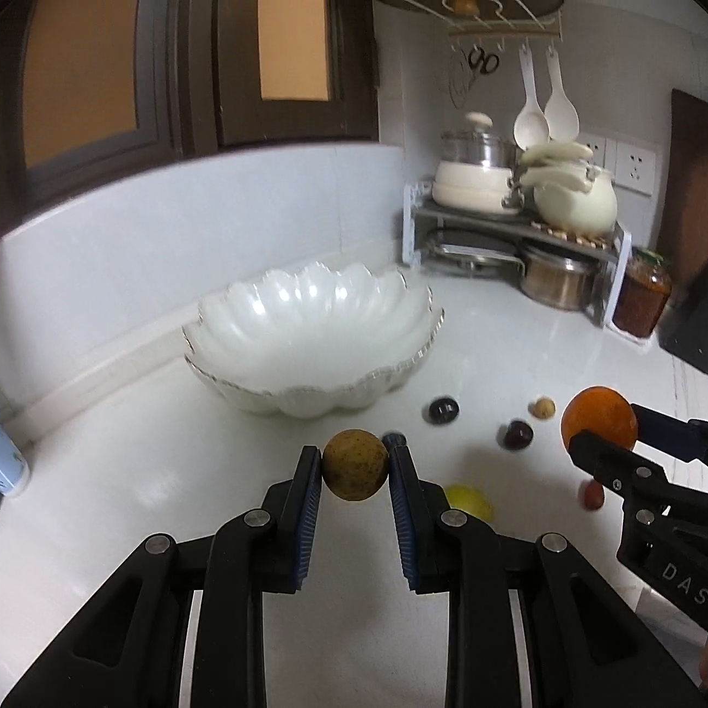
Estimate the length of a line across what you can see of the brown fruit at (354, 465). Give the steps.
Physical size ≈ 2.7 cm
Edge pixels: (353, 502), (356, 429)
Size in the image = √((356 - 353)² + (502 - 429)²) = 73 px
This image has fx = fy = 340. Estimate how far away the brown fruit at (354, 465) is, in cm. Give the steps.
Distance from the camera = focal length · physical size / size in the image = 340 · 2.7 / 73 = 12.6 cm
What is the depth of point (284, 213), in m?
0.463
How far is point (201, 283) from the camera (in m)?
0.417
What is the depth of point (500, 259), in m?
0.524
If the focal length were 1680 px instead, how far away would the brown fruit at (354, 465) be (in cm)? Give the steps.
Distance from the camera = focal length · physical size / size in the image = 1680 · 2.7 / 73 = 62.1 cm
